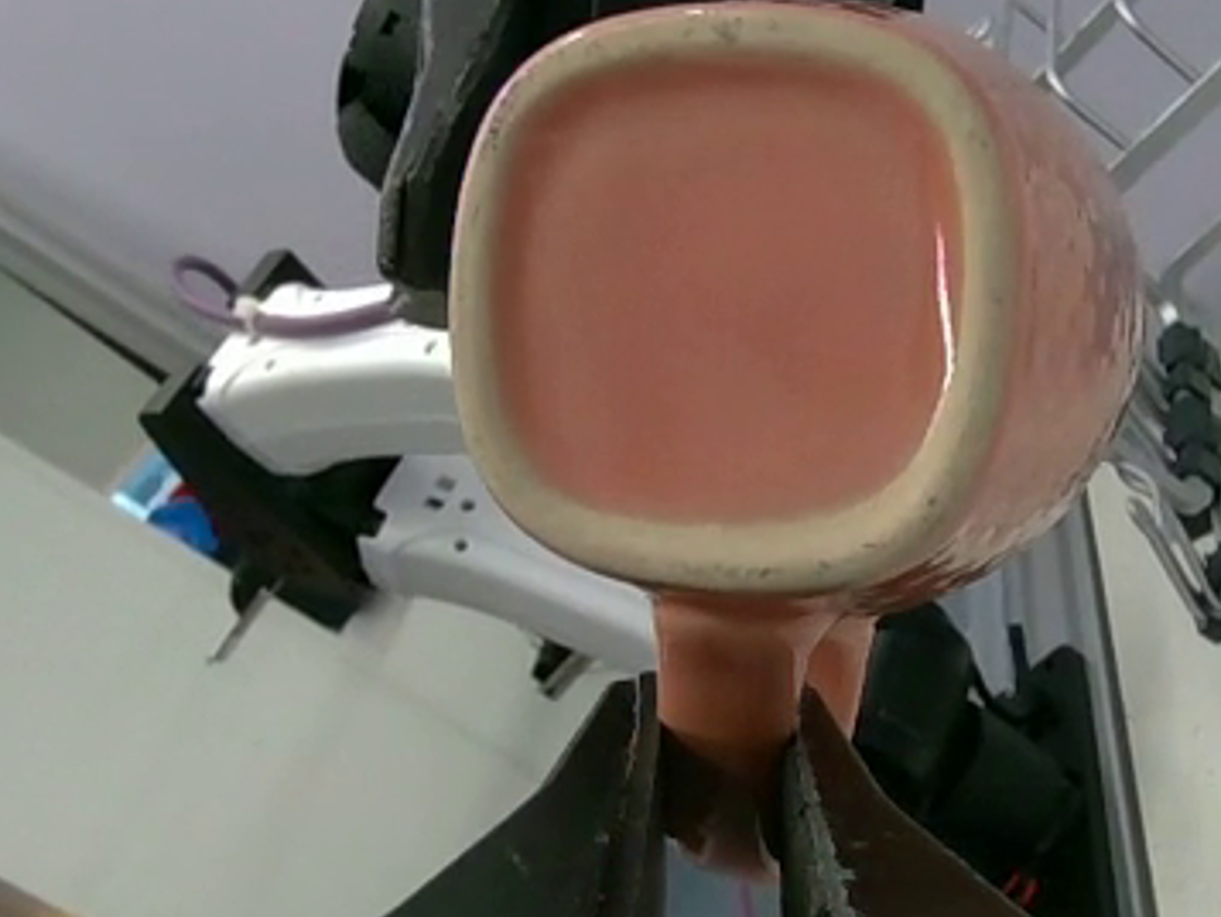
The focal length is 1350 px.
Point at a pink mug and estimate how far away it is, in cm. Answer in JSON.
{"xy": [798, 313], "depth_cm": 10.1}
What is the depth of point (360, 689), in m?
2.990
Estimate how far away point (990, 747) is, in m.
0.580
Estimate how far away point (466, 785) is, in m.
2.971
